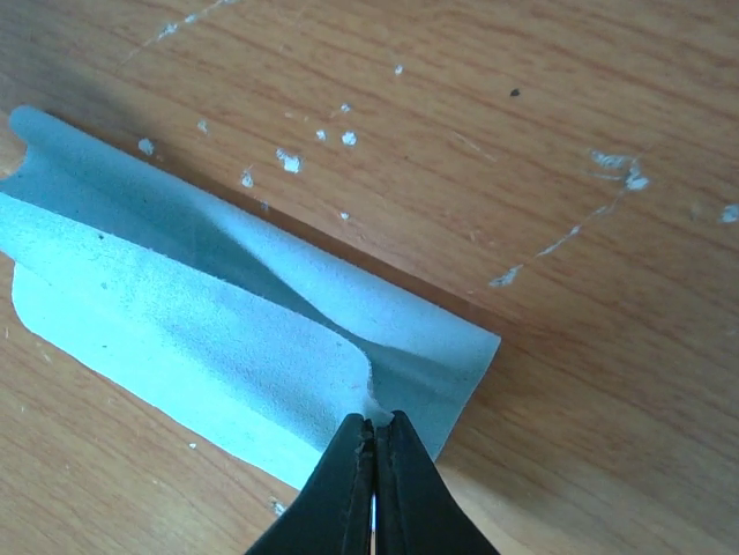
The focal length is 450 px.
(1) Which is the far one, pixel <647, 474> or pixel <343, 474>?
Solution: pixel <647, 474>
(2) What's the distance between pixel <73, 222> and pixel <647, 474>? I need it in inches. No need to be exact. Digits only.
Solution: 6
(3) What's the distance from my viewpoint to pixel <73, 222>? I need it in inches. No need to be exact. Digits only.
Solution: 5
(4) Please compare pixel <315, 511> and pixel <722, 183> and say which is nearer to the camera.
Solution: pixel <315, 511>
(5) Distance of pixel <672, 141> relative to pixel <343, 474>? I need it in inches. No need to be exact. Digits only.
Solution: 3
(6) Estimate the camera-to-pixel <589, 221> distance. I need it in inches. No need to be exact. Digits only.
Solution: 3
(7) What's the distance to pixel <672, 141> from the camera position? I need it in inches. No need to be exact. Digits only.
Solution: 3
